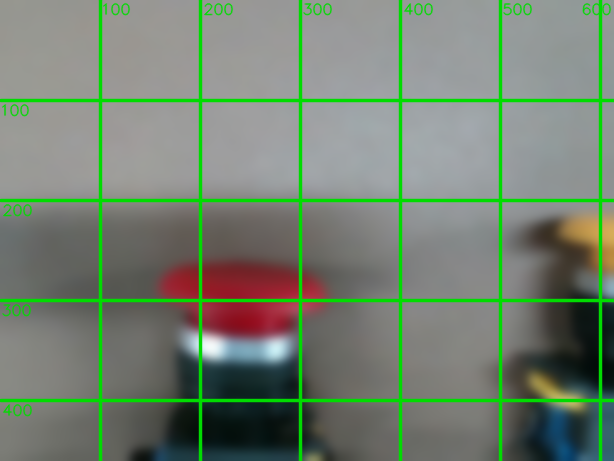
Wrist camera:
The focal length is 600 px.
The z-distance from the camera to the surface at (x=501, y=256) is 15.8 centimeters.
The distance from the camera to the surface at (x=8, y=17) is 14.9 centimeters.
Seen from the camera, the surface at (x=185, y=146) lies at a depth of 15.3 centimeters.
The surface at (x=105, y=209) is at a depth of 15.2 centimeters.
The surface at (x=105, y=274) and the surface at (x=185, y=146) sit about 3.9 centimeters from each other.
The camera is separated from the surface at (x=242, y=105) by 15.3 centimeters.
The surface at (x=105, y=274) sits 15.3 centimeters from the camera.
